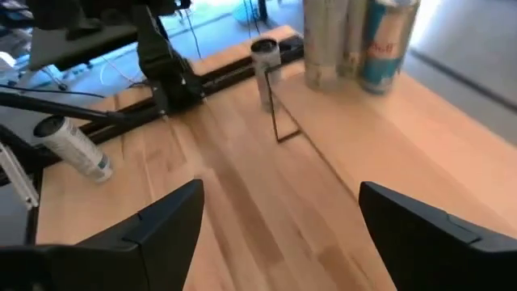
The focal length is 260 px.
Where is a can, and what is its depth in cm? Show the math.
Location: (60, 136)
Edges: (43, 119), (105, 180)
Size in pixels = √((105 − 43)² + (180 − 119)²) = 87 px
Real size ≈ 15.9 cm
Depth = focal length × real size ÷ size in pixels = 260 × 15.9 ÷ 87 = 47.5 cm
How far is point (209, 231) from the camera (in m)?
0.457
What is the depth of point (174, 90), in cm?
63.9
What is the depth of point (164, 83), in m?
0.629
